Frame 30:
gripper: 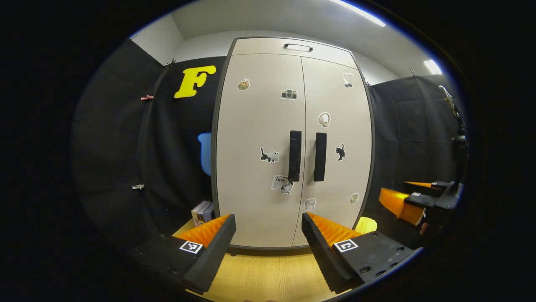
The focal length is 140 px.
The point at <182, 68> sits 68 cm from the camera.
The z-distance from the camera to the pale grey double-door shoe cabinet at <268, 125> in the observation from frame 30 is 36 cm.
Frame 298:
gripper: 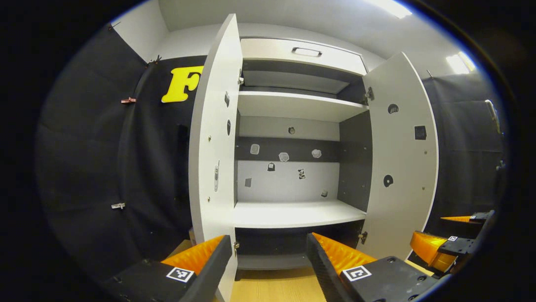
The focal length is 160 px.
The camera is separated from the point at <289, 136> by 20 cm.
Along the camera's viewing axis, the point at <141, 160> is 19 cm out.
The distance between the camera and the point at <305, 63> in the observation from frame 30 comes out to 36 cm.
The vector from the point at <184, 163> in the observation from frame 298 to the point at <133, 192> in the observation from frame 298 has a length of 12 cm.
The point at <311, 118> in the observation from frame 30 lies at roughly 36 cm from the camera.
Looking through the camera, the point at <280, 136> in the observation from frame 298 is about 20 cm away.
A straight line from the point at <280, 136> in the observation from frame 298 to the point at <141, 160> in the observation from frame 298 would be 21 cm long.
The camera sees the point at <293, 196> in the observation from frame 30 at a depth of 37 cm.
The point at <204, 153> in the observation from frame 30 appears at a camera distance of 75 cm.
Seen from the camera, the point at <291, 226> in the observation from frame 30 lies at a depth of 38 cm.
